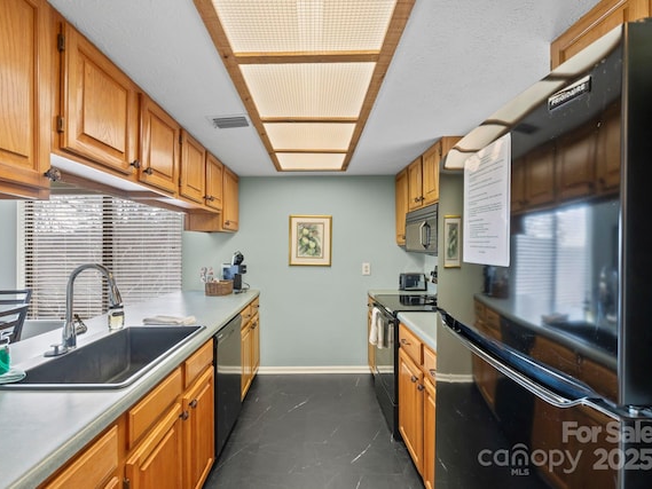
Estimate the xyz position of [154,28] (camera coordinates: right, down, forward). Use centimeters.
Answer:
(-61, -76, 108)

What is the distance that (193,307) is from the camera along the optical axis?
7.88 ft

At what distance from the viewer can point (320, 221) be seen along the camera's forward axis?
3502 millimetres

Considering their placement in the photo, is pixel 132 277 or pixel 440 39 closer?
pixel 440 39

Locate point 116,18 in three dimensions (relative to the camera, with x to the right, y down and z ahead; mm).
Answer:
(-714, -766, 1034)

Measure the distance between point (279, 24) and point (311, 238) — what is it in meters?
2.50

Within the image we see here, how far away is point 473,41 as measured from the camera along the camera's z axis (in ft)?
3.90

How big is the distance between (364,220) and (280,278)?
1.15 meters

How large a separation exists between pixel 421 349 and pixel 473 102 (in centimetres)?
136

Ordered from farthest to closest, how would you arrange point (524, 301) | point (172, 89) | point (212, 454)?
point (212, 454) > point (172, 89) > point (524, 301)

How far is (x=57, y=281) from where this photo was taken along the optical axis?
308cm

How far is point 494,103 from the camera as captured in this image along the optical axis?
1707mm

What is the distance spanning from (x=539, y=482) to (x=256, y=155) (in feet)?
8.38

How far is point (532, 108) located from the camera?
0.69m

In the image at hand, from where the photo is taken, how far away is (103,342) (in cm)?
154

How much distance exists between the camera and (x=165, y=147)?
5.86 feet

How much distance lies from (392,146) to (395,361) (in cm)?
160

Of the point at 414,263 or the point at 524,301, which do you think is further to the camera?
the point at 414,263

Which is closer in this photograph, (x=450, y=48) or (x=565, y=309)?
(x=565, y=309)

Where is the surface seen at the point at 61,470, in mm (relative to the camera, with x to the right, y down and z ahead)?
(-627, 534, 714)

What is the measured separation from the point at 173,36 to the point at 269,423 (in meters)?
2.52

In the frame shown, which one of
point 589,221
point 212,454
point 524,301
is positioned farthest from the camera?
point 212,454

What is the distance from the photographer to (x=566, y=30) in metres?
1.13
